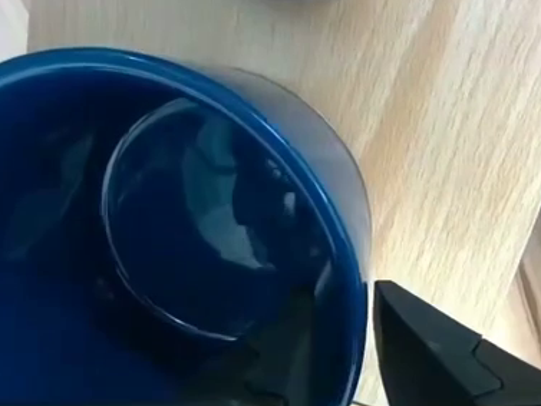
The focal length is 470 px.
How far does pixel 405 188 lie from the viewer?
0.17m

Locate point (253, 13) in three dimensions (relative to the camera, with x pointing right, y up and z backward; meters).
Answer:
(-0.006, 0.066, -0.165)

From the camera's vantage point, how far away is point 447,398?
0.218ft

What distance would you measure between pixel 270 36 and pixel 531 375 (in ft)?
0.45

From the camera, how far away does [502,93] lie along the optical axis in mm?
151

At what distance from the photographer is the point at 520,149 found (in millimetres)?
153

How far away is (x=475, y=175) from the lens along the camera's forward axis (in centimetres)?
15.8

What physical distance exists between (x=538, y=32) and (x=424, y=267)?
0.288ft

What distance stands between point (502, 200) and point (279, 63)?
92 mm

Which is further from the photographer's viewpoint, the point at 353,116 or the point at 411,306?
the point at 353,116

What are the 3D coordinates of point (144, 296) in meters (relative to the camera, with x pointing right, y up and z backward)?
(-0.046, -0.035, -0.177)

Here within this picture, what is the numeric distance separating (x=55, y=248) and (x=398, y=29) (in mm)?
132

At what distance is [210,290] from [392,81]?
0.322 ft

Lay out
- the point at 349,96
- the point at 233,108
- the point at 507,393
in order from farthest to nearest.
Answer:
the point at 349,96
the point at 233,108
the point at 507,393

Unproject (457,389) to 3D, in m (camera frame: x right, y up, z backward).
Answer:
(0.026, -0.026, -0.063)

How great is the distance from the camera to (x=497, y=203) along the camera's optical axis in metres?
0.16

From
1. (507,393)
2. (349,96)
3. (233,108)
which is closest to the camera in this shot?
(507,393)

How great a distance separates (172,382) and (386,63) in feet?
0.42

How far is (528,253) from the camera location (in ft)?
0.98

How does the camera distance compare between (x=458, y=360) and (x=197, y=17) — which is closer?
(x=458, y=360)

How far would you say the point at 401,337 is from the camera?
85 millimetres

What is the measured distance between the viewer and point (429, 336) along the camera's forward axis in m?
0.07

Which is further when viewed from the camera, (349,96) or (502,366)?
(349,96)
